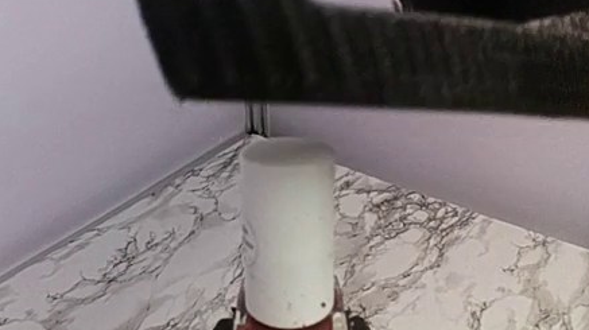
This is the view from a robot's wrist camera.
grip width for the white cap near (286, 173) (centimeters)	1.4
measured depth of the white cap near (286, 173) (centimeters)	6.6
